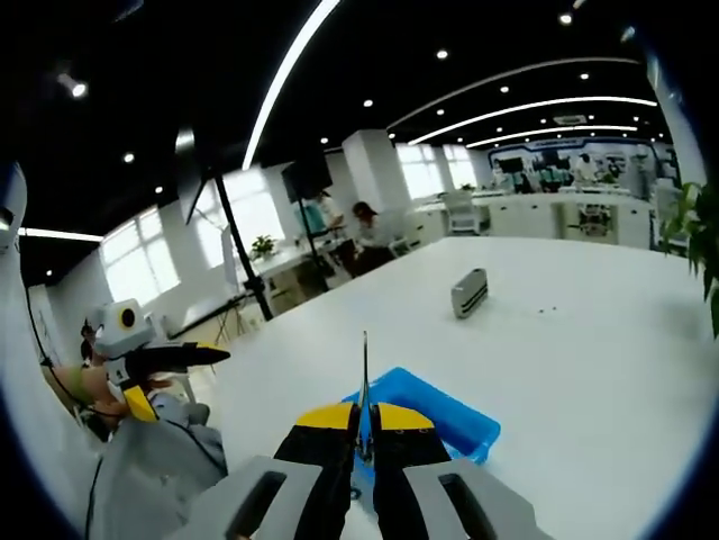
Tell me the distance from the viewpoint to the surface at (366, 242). Around 236cm.
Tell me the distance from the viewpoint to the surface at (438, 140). Around 508cm.
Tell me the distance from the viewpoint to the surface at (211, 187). Around 339cm.
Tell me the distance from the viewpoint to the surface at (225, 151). Around 289cm.
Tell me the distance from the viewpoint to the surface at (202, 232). Around 343cm.
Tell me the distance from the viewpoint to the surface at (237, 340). Around 67cm.
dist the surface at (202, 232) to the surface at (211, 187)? ~85cm
